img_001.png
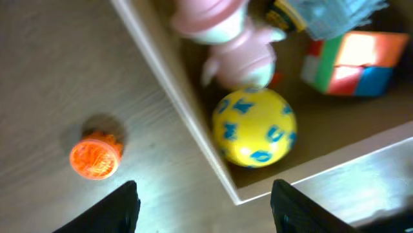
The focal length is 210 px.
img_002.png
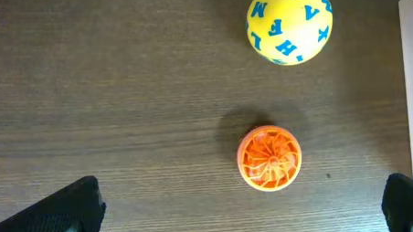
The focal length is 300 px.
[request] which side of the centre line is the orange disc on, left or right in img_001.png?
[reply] left
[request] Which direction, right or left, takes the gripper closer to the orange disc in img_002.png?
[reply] right
